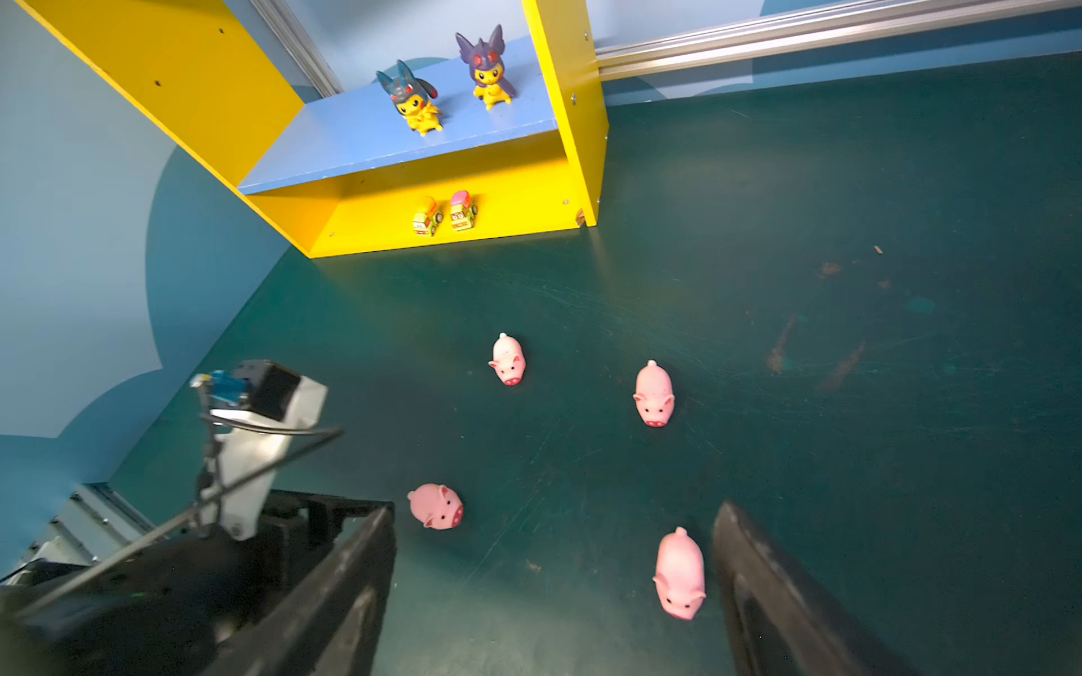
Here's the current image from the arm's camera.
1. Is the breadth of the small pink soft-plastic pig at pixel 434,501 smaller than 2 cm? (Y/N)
N
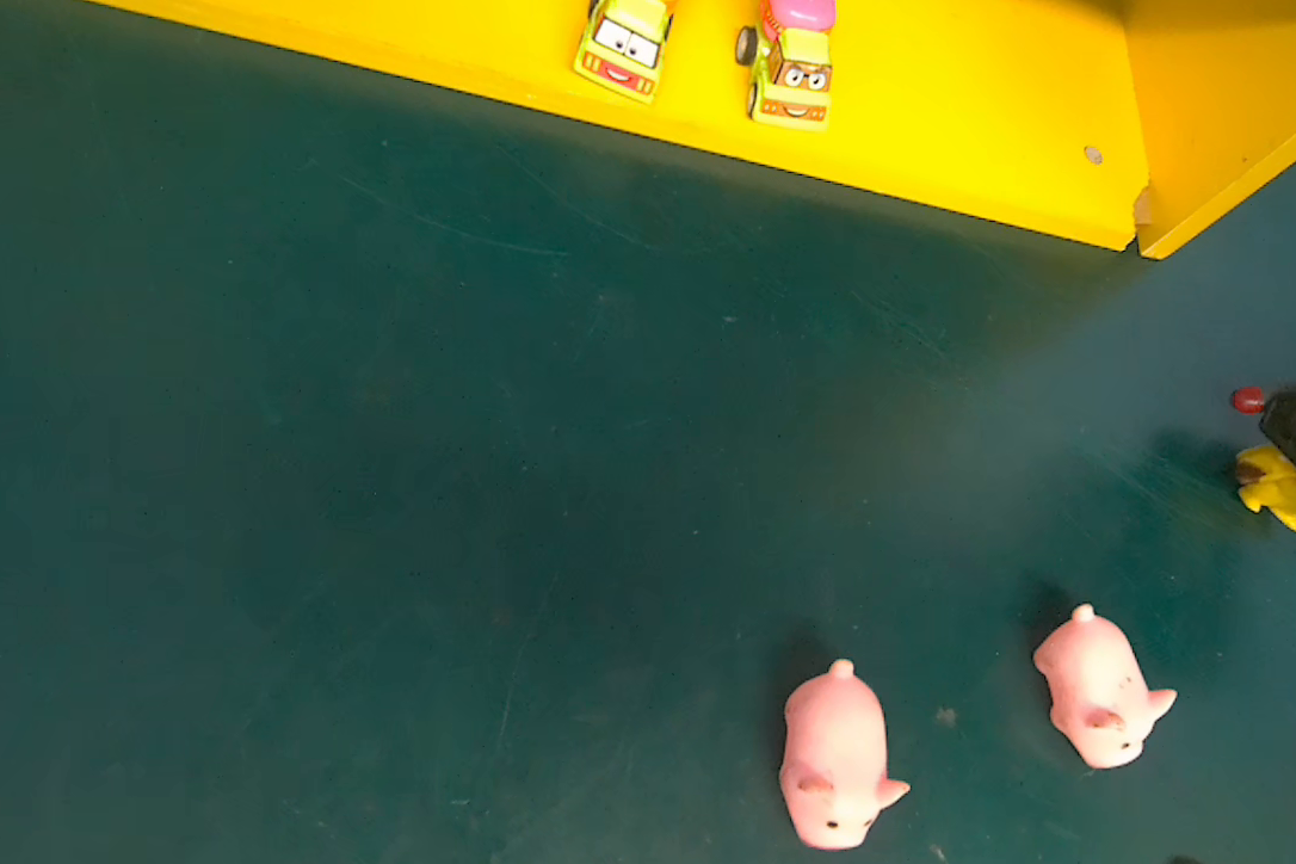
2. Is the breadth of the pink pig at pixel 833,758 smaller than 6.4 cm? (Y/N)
Y
